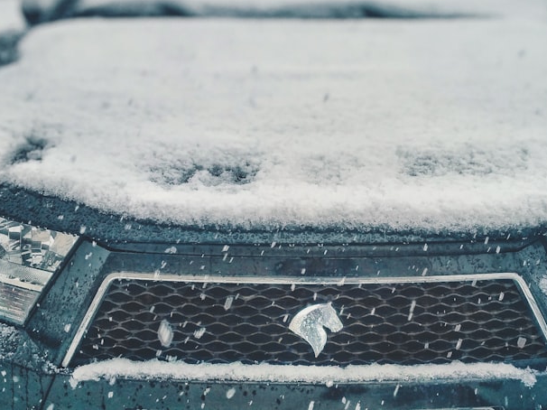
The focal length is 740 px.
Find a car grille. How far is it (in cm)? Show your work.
Position in the image: (274, 307)
Edge pixels: (90, 321), (534, 321)
Apparent span = 534 - 90 = 444 px
True span ≈ 82.6 cm
Depth = focal length * true span / apparent span = 740 * 82.6 / 444 = 137.7 cm
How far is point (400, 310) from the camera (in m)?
1.365
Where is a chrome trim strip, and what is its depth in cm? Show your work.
Position in the image: (308, 282)
Edge pixels: (91, 300), (532, 296)
Apparent span = sqrt((532 - 91)^2 + (300 - 296)^2) = 441 px
True span ≈ 80.6 cm
Depth = focal length * true span / apparent span = 740 * 80.6 / 441 = 135.2 cm
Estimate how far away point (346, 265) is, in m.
1.323
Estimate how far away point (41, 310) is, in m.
1.362
